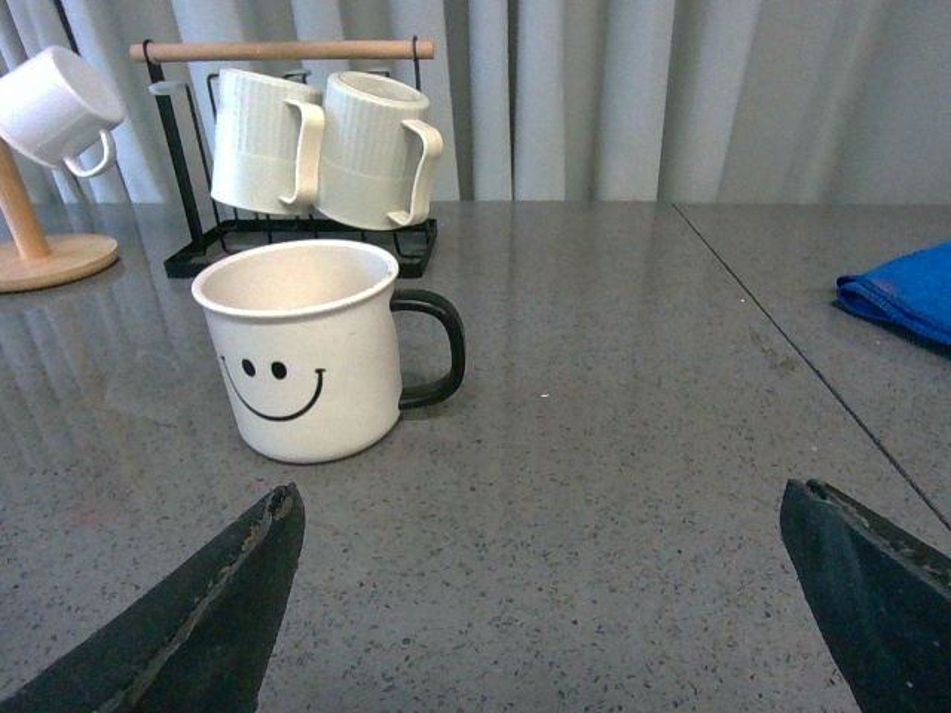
- I need the distance between the fingertips and the blue cloth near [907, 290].
- 42.2 cm away.
- how far to strafe and how far to raise or lower to aim at the small white cup near [269, 125]
- About 16.2 cm left and 0.5 cm up.
- Report the distance the small white cup near [269, 125] lies ahead of the fingertips along the gripper's heading.
- About 38.8 cm along the axis.
